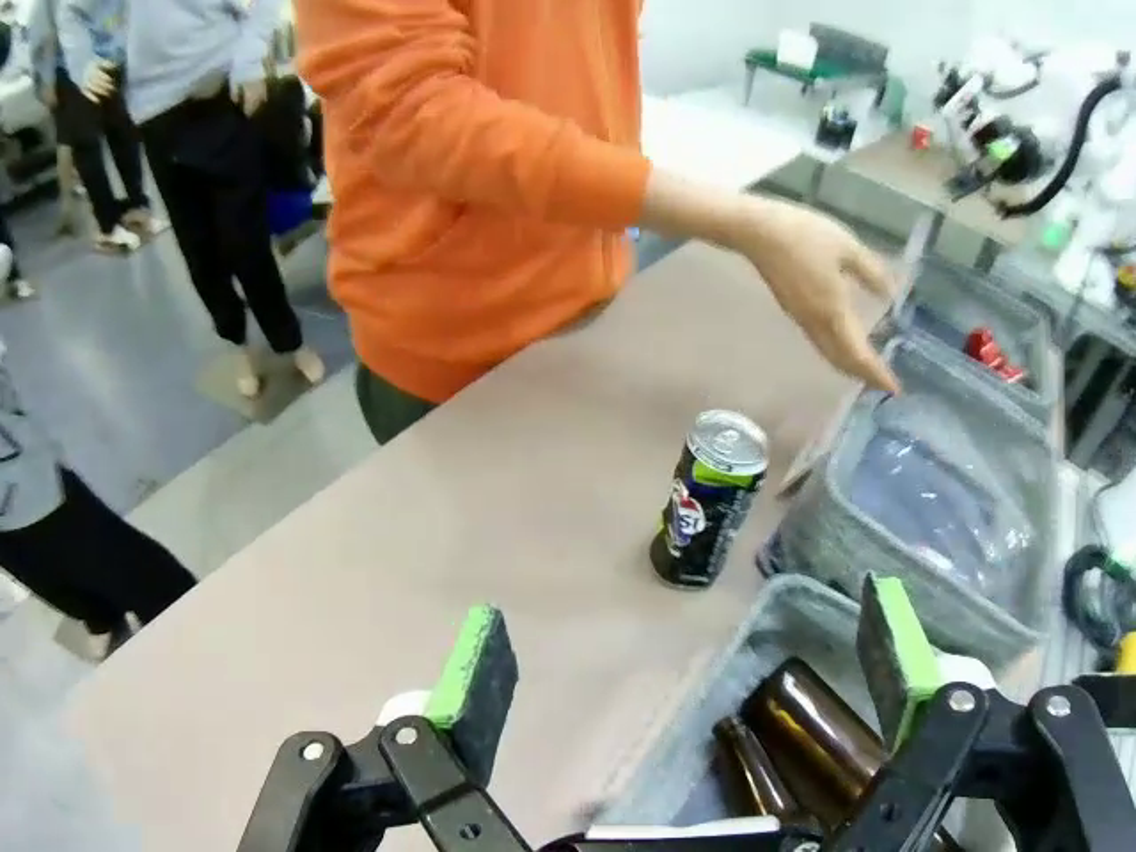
Point to a red can, then give the depth in m. -> 986,348, 0.709m
Point to the dark can, then give the depth in m. -> 710,503, 0.423m
